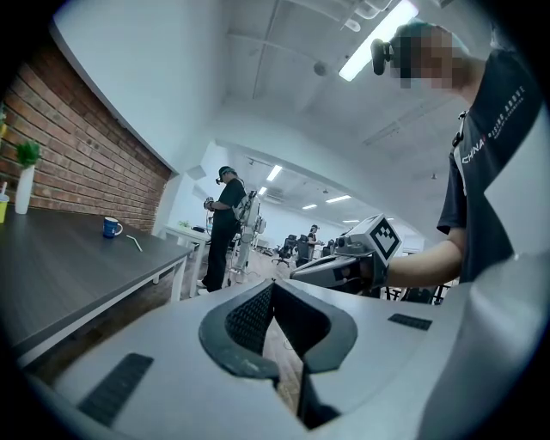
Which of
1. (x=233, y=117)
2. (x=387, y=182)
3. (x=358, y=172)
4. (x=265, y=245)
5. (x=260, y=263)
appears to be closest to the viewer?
(x=233, y=117)

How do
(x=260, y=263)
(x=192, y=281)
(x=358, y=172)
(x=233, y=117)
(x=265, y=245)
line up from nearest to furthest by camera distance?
(x=192, y=281)
(x=233, y=117)
(x=358, y=172)
(x=260, y=263)
(x=265, y=245)

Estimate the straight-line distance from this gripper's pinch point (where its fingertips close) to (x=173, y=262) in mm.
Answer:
706

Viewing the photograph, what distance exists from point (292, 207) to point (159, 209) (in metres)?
4.137

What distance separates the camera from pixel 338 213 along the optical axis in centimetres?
462.9

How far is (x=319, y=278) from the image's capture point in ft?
0.571

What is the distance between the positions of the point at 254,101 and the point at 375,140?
102.75 inches

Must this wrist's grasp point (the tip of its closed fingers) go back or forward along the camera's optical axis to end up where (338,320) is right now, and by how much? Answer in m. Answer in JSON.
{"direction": "back", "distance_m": 0.057}

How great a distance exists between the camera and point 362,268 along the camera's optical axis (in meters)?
0.164

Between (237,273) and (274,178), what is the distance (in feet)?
10.687

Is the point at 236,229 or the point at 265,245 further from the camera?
the point at 265,245

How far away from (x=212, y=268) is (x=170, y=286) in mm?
657

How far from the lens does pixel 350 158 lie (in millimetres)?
2242

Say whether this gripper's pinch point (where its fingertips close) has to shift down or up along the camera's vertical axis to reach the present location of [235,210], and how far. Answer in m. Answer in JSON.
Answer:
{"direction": "up", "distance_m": 0.130}

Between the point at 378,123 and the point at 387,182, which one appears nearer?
the point at 378,123

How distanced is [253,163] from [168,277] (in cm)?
365.4

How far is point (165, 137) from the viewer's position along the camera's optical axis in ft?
3.008

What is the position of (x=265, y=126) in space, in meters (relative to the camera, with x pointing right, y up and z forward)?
(-0.136, 1.466, 1.853)

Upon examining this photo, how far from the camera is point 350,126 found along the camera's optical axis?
212.9 cm

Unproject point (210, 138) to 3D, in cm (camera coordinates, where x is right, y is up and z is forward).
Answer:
(-90.5, 112.2, 158.5)

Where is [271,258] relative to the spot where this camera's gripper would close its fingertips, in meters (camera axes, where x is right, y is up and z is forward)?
(-0.130, -1.495, 4.642)

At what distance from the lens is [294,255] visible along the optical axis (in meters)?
4.327

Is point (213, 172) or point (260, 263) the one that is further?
point (260, 263)

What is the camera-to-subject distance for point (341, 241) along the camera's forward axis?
229mm

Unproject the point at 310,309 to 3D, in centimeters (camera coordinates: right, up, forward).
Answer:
(2.2, -5.6, 6.7)

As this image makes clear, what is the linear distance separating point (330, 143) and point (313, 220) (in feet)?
10.817

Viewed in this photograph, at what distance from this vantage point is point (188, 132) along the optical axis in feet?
4.174
